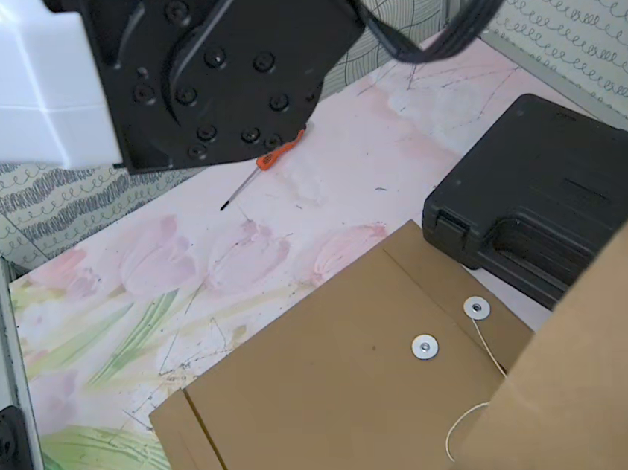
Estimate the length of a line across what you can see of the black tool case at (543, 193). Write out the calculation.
Actual size ≈ 18.9 cm
Endpoints: (475, 269), (607, 124)
Size in the image = sqrt((607 - 475)^2 + (269 - 124)^2) = 196 px
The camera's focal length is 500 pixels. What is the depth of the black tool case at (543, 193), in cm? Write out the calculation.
Depth = focal length * actual size / size in the image = 500 * 18.9 / 196 = 48.2 cm
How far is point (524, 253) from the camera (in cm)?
48.1
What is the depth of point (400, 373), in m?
0.471
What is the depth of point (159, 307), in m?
0.568
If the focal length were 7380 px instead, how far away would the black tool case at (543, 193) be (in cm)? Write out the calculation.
Depth = focal length * actual size / size in the image = 7380 * 18.9 / 196 = 711.6 cm
